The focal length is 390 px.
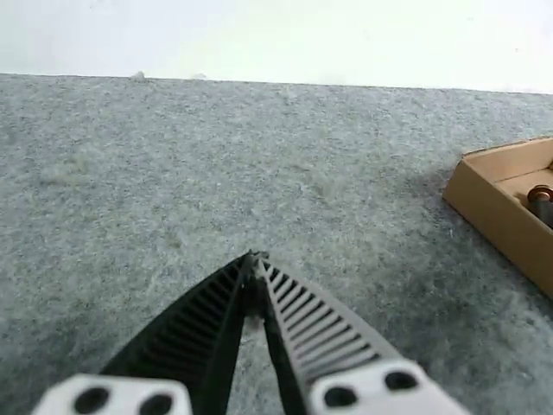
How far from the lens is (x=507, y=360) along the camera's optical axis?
0.737ft

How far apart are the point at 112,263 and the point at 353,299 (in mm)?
150

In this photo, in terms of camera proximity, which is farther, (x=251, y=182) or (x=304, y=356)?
(x=251, y=182)

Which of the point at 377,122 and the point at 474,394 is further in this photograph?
the point at 377,122

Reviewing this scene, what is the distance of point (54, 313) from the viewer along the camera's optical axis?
0.211 m

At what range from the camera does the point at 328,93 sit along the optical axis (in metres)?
0.445

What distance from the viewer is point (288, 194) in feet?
1.011

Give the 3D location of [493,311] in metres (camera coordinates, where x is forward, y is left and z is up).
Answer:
(0.249, -0.139, -0.066)

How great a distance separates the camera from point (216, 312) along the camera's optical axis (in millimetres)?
103

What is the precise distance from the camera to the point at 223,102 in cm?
40.2

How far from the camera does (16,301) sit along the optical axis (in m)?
0.213

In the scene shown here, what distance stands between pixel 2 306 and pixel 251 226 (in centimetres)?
15.2

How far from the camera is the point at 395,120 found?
1.378ft

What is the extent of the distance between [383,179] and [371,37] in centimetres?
19.3

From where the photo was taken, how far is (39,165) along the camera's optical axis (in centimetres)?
29.6

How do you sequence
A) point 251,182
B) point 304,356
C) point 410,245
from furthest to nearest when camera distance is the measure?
point 251,182
point 410,245
point 304,356

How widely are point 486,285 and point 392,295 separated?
0.229ft

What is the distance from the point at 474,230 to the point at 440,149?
0.113 meters

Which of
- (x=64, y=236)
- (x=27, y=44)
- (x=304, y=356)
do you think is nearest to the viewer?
(x=304, y=356)

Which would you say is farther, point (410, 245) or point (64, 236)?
point (410, 245)

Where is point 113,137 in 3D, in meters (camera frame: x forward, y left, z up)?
(0.334, 0.139, 0.060)

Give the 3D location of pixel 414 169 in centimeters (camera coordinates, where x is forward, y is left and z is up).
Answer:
(35.7, -12.7, 3.5)

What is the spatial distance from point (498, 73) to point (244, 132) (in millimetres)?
358
